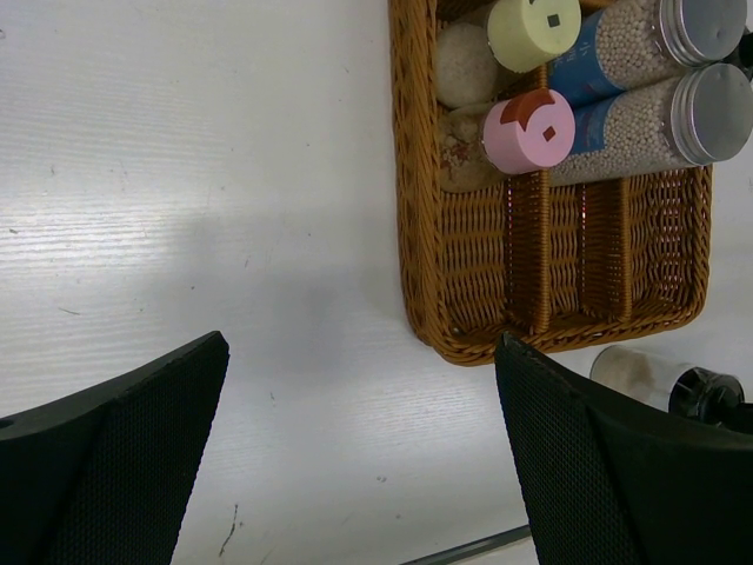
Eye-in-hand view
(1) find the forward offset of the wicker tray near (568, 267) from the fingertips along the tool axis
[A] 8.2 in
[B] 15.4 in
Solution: [A] 8.2 in
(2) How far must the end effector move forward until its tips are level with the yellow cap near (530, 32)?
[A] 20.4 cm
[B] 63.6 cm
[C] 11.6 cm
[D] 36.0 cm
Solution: [A] 20.4 cm
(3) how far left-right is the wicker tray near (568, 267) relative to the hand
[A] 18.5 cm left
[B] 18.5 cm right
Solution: [B] 18.5 cm right
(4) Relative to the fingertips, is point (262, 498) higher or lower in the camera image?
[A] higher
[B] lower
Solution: [B] lower
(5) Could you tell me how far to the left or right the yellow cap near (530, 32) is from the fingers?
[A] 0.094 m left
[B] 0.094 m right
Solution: [B] 0.094 m right
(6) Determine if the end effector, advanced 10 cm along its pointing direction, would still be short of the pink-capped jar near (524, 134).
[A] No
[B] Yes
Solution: [B] Yes
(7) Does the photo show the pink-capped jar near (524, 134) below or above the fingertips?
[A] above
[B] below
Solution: [A] above
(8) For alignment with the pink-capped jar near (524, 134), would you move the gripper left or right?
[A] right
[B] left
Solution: [A] right
